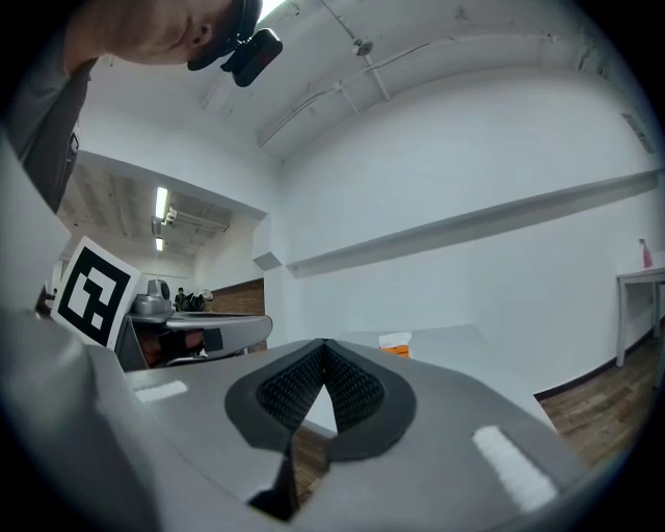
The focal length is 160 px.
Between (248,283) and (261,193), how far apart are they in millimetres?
1426

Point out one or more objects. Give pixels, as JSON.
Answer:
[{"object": "tissue box", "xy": [395, 344]}]

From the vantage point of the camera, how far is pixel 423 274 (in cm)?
105.9

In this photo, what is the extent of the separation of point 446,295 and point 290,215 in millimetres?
1708

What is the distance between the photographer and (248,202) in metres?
1.542

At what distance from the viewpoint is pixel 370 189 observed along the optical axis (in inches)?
48.07

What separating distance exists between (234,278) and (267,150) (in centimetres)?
216.2

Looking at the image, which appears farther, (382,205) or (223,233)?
(223,233)

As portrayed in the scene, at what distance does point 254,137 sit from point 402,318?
272.0 centimetres

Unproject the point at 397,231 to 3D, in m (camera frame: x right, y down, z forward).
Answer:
(0.474, -0.225, 1.060)

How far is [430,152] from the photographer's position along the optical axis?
0.950m

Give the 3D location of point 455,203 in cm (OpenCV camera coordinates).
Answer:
(82.4, -39.4, 84.2)

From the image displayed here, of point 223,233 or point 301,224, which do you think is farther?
point 223,233

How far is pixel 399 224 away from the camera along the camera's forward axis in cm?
105.6

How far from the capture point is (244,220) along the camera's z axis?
2.602 meters

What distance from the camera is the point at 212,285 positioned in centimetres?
326.0

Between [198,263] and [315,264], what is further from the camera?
[198,263]

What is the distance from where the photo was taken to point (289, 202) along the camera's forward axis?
1.808 m
